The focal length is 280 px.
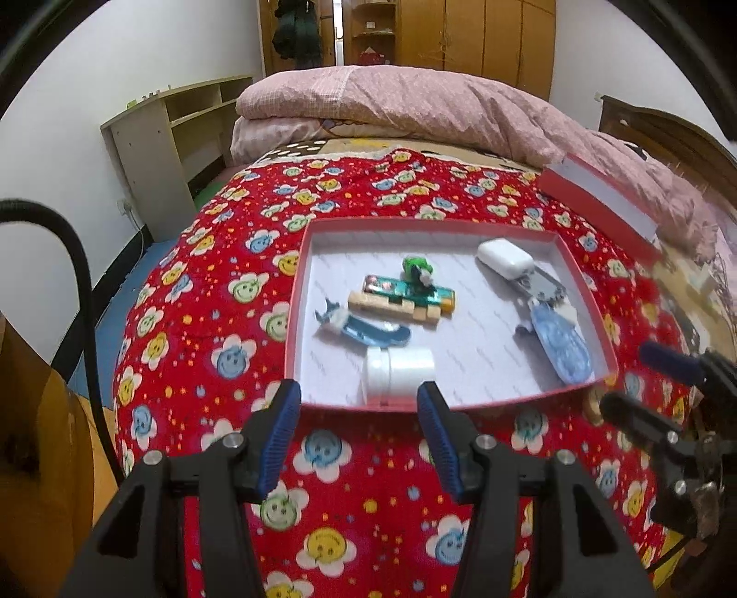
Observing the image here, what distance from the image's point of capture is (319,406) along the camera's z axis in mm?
163

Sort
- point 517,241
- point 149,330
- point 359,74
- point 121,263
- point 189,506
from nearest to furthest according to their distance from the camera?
point 189,506
point 149,330
point 517,241
point 359,74
point 121,263

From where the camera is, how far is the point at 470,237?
26.7 centimetres

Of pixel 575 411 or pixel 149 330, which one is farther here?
pixel 149 330

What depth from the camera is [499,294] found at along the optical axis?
0.244 metres

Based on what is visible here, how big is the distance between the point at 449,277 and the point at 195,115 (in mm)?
1451

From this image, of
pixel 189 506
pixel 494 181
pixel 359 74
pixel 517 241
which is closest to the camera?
pixel 189 506

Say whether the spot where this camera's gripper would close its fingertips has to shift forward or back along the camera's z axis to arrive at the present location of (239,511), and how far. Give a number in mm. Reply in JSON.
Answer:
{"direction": "back", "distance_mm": 79}

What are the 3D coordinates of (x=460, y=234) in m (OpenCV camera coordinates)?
(0.106, -0.081, 0.266)

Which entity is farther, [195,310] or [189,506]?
[195,310]

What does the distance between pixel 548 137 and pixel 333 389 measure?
85.7cm

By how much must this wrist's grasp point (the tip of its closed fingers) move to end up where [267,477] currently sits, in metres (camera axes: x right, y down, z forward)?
(-0.026, 0.013, -0.061)

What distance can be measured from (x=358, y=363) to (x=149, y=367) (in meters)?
0.191

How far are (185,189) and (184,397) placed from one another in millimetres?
1222

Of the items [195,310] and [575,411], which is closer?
[575,411]

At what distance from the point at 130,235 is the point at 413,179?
140.6 cm

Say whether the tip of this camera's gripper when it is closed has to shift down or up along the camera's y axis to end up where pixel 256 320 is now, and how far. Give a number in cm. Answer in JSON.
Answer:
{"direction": "up", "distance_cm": 2.9}

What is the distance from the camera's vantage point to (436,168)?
0.437 metres

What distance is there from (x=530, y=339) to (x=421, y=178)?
315 millimetres

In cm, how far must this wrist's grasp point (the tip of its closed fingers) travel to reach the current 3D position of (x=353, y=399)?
7.0

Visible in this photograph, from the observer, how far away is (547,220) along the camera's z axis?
34.0 centimetres

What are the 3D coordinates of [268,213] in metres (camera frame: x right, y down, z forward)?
(-0.117, -0.134, 0.345)

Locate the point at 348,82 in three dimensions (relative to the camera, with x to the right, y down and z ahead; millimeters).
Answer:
(-22, -646, 586)

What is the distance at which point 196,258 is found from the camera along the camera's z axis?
284 mm

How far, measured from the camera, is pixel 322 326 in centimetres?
22.0

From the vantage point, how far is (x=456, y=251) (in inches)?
10.76

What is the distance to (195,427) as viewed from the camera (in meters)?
0.180
